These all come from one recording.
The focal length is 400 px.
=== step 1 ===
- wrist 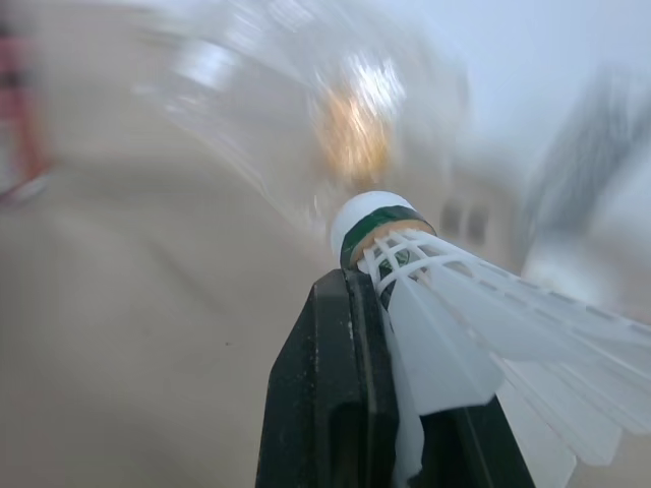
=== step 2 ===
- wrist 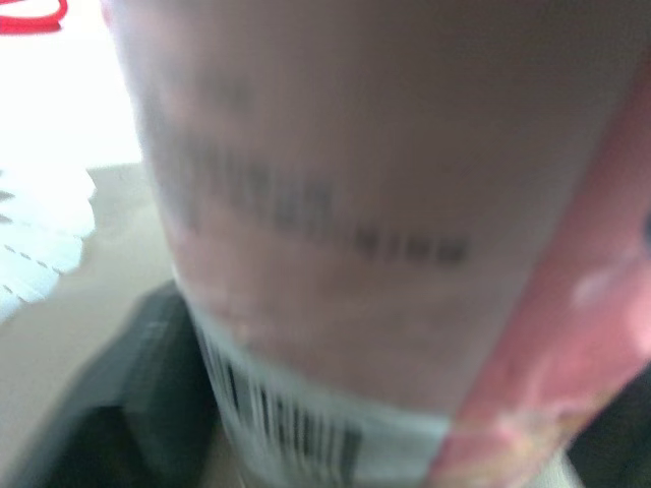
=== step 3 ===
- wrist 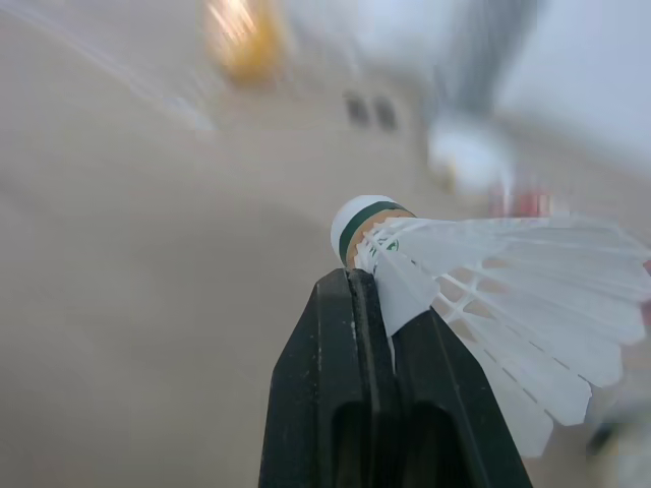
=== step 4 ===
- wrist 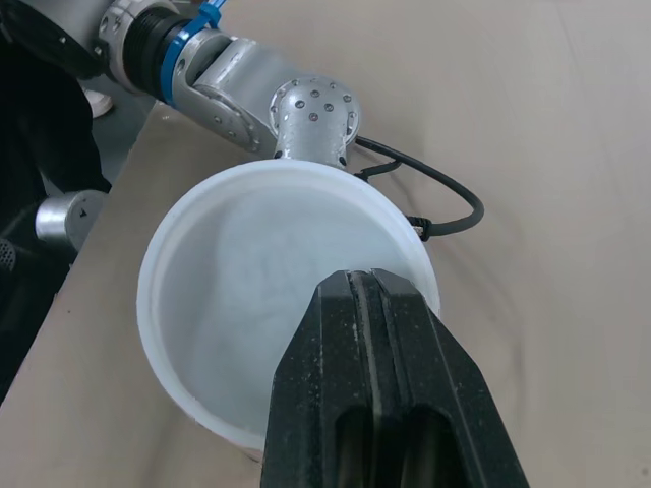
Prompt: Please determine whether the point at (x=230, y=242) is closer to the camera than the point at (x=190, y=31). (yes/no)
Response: yes

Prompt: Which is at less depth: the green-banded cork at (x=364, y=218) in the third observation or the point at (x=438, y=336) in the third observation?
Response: point at (x=438, y=336) in the third observation

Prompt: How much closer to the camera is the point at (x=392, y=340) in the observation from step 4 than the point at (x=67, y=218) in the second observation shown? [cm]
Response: 5.7

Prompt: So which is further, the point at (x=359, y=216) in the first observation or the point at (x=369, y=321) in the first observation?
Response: point at (x=359, y=216) in the first observation

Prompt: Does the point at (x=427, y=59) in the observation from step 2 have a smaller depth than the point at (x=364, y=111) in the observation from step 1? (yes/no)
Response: yes

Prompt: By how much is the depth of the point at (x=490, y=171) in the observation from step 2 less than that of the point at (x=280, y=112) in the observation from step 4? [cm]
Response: 19.0

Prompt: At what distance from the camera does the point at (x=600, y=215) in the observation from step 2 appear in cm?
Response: 4.7

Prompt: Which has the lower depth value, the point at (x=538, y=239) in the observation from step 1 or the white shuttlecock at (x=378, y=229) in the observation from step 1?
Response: white shuttlecock at (x=378, y=229) in the observation from step 1

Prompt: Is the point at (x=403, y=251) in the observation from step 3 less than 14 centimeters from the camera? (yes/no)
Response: yes

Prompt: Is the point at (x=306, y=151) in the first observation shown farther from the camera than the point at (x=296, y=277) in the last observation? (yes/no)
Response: yes

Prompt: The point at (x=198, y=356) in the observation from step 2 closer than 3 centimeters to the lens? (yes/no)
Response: no

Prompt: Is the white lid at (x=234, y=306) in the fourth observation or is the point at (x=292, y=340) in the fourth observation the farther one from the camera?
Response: white lid at (x=234, y=306) in the fourth observation

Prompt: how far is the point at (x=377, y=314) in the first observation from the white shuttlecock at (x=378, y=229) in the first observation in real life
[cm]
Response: 3.0

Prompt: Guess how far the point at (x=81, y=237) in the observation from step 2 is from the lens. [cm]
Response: 11.5

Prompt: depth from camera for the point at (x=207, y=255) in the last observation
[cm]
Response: 10.8

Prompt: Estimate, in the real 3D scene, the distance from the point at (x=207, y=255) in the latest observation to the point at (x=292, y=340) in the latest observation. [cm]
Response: 5.1

